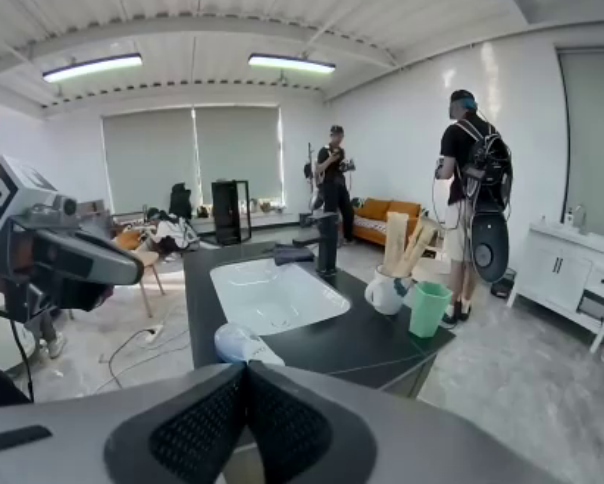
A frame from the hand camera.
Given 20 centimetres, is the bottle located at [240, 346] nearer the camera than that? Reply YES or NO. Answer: NO
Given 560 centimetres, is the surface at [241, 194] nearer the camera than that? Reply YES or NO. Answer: YES
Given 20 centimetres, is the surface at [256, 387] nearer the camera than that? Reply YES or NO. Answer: YES
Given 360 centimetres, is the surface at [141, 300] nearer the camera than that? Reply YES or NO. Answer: YES
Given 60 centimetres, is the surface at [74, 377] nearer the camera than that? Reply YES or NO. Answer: NO
